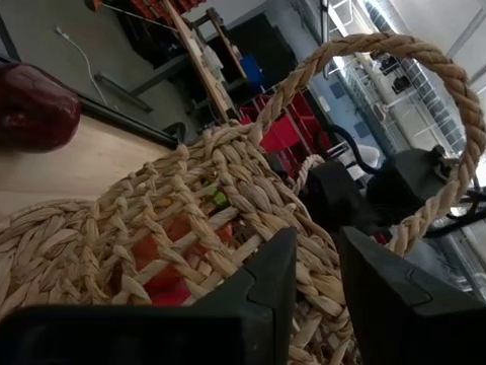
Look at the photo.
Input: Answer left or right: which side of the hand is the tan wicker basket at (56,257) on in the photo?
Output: left
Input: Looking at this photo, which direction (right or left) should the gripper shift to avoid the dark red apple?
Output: right
